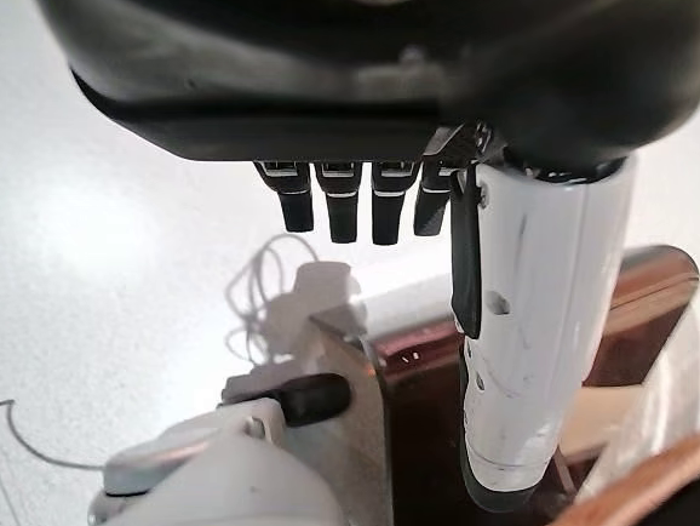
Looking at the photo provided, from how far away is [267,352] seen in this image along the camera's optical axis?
0.538 m

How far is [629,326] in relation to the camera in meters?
0.293

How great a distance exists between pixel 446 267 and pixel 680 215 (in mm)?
508

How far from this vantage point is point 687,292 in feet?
0.924

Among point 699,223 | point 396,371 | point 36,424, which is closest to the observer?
point 396,371

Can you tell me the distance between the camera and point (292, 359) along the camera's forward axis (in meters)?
0.541

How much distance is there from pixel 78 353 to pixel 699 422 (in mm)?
956

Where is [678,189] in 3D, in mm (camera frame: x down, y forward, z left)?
(-144, 738, -646)

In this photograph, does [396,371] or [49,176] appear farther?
[49,176]

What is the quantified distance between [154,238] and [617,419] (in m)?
0.749

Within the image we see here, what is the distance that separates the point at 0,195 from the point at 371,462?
2.000 ft

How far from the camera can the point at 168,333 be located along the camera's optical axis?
20.79 inches

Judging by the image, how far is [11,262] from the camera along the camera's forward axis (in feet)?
1.723

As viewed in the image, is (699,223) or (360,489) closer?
(360,489)

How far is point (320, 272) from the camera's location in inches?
22.72

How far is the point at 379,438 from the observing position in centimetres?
53.2

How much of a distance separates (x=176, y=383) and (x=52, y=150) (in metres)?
0.369

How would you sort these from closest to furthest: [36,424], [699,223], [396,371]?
[396,371], [36,424], [699,223]

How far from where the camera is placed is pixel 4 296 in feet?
1.690

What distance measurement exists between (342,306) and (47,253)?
393 mm

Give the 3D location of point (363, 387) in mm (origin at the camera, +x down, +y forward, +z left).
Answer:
(174, 544, -19)

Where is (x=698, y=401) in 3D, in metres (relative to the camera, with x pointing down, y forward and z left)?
(0.238, 0.637, -0.597)

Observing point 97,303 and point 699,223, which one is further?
point 699,223
